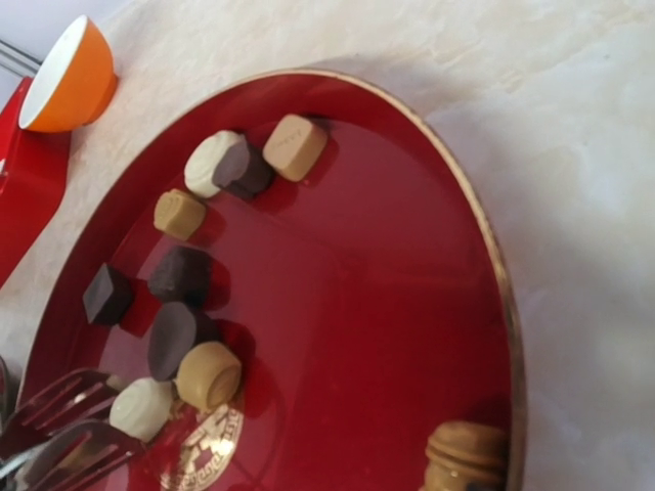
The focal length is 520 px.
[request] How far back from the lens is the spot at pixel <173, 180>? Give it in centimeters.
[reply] From the viewpoint of this photo, the spot at pixel <173, 180> is 29.3 centimeters away.
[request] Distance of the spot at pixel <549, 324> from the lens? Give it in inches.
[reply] The distance from the camera to the spot at pixel <549, 324> is 5.3 inches.
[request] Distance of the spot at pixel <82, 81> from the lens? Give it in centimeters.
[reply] The camera sees the spot at pixel <82, 81> at a depth of 40.5 centimeters.
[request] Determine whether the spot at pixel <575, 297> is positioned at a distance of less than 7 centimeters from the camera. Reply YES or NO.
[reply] NO.
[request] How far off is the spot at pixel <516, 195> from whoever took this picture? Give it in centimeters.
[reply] From where the picture was taken, the spot at pixel <516, 195> is about 15.5 centimeters away.
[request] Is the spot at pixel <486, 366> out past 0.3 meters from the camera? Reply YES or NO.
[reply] NO.
